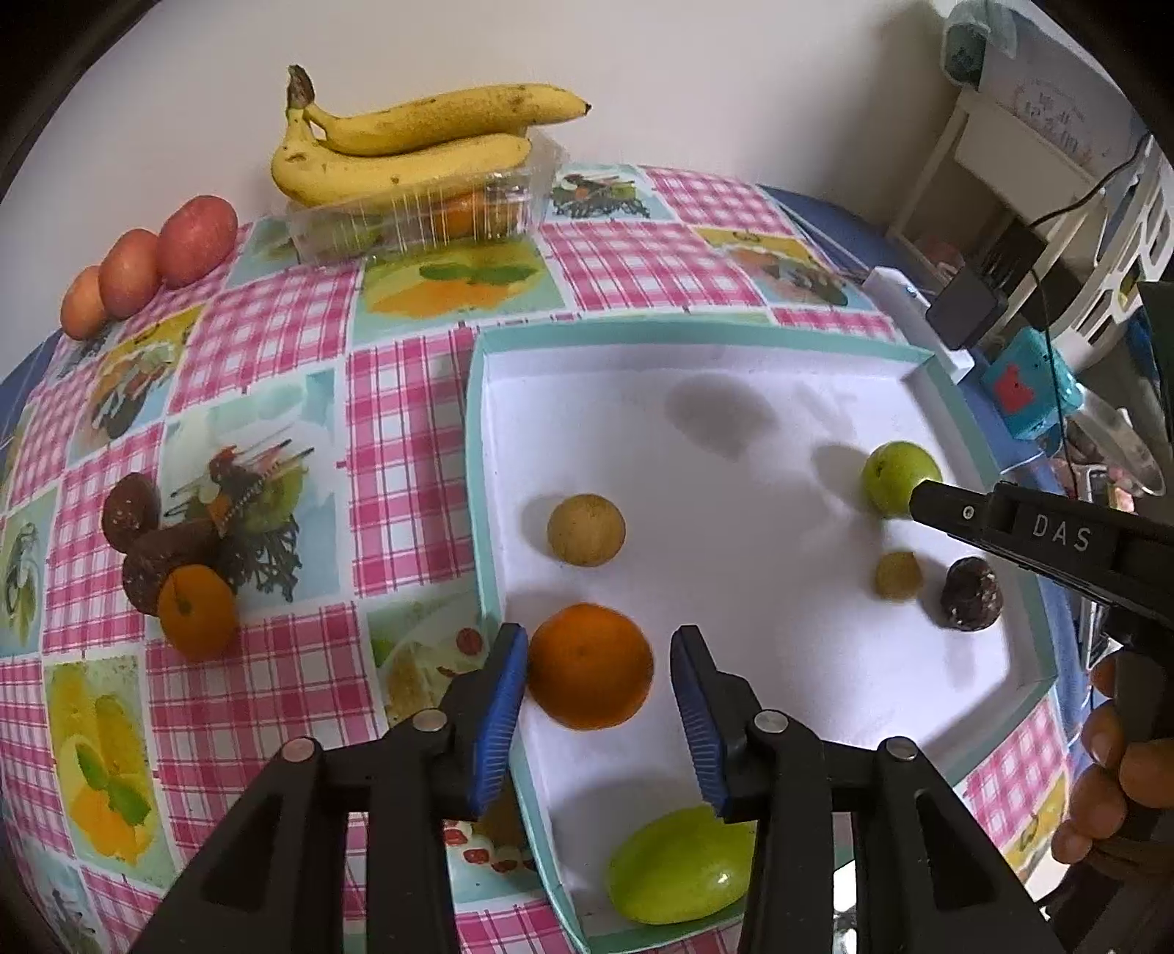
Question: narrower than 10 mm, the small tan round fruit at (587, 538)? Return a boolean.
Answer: false

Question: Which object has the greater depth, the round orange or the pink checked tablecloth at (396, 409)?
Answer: the pink checked tablecloth

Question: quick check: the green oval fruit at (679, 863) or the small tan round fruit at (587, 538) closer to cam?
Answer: the green oval fruit

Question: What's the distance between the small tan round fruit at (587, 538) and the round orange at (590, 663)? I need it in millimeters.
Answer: 48 mm

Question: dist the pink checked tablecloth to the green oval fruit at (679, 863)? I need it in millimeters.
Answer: 204 mm

